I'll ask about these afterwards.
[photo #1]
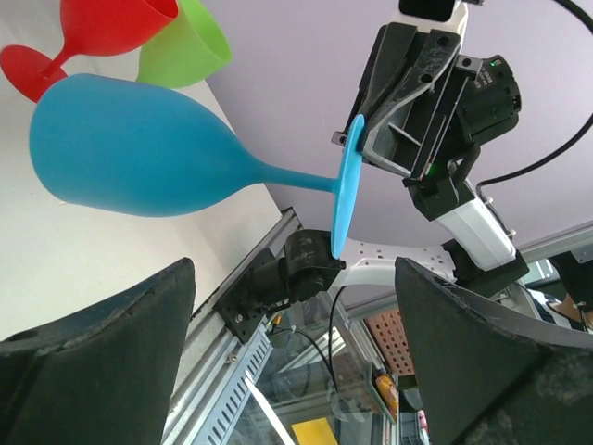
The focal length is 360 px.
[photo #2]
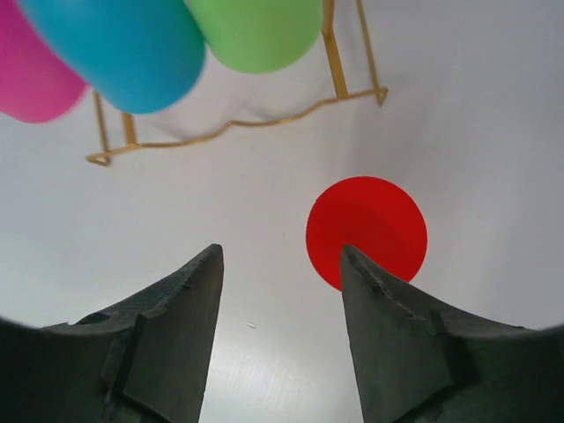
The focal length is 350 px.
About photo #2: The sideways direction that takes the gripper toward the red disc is right.
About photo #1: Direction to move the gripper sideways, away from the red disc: right.
